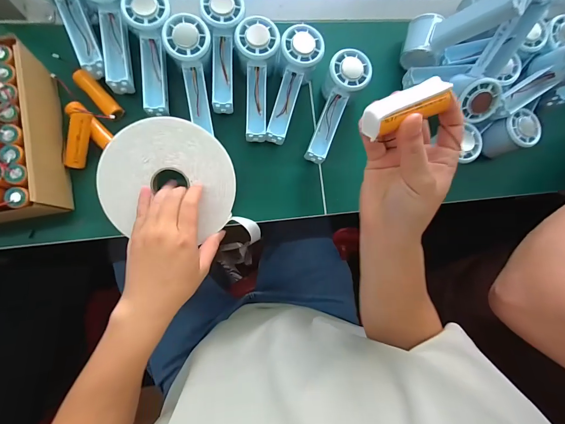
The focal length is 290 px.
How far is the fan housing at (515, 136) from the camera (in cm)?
42.8
